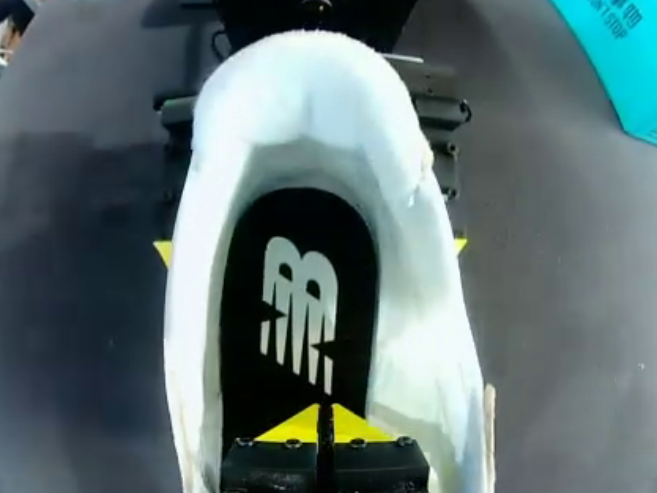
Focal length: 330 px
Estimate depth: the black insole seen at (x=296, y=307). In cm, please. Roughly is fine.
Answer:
12 cm from the camera.
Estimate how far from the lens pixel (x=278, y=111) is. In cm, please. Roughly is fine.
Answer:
About 6 cm from the camera.
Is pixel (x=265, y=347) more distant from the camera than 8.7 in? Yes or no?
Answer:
no
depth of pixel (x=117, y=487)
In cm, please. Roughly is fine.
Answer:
It's roughly 13 cm from the lens.
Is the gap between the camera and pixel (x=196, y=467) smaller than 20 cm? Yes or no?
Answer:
yes
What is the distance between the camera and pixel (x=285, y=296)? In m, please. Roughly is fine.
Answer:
It's roughly 0.12 m from the lens.
